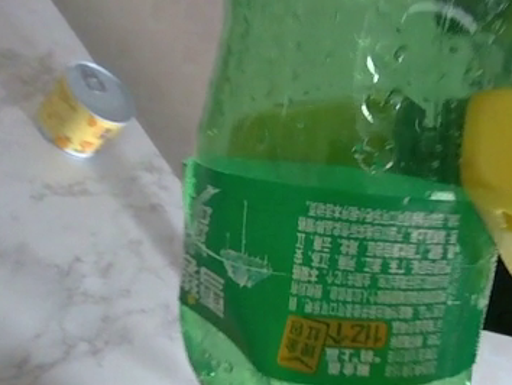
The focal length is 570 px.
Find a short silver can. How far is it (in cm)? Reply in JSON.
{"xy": [84, 106], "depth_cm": 53.2}
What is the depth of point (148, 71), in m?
0.724
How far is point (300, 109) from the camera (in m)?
0.086
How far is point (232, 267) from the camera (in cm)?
9.3
